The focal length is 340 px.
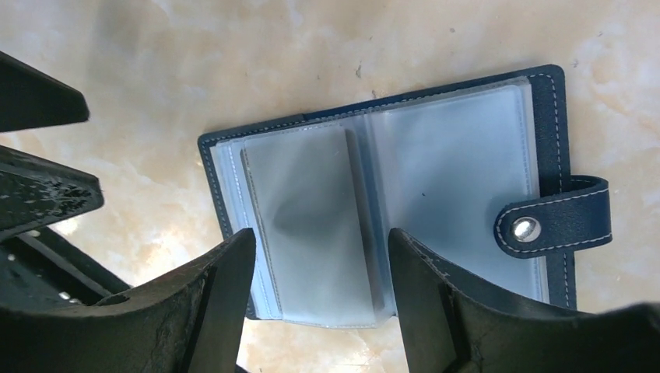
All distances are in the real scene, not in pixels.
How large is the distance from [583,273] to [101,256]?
0.258 meters

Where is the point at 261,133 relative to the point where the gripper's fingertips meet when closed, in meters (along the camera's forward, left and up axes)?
(0.003, 0.027, 0.046)

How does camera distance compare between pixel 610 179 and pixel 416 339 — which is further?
pixel 610 179

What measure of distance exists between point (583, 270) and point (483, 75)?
0.095m

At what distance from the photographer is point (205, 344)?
0.288ft

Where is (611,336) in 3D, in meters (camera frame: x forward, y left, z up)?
(0.038, -0.032, -0.017)

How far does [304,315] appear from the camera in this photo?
0.162 metres

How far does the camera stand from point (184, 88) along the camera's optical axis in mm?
166

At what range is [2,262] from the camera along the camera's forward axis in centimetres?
22.4

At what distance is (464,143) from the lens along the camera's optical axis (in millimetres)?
129

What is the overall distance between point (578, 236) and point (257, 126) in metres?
0.137

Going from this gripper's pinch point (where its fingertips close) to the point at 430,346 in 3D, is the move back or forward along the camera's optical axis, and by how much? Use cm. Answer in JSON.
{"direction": "back", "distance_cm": 5.8}

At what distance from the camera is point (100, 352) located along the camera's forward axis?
51 millimetres

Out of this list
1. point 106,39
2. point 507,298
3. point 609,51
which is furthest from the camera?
point 106,39

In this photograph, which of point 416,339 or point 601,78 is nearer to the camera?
point 416,339

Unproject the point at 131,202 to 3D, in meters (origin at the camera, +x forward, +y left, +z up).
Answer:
(0.190, 0.113, -0.008)

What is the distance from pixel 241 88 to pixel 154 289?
10.7cm

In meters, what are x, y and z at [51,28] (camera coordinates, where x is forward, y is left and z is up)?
(0.175, 0.147, 0.085)

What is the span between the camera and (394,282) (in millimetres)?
136

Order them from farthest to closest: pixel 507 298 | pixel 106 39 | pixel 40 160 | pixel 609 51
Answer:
pixel 106 39
pixel 609 51
pixel 40 160
pixel 507 298

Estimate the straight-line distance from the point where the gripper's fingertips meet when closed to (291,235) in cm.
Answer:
1.6

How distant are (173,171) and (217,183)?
0.103ft

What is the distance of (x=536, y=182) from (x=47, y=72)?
246 millimetres

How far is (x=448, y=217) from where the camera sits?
0.137 meters

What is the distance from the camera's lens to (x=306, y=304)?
16.0 centimetres

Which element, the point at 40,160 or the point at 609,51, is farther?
the point at 609,51

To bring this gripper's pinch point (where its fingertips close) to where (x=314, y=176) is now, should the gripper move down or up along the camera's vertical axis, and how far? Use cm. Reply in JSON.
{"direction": "up", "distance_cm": 2.6}
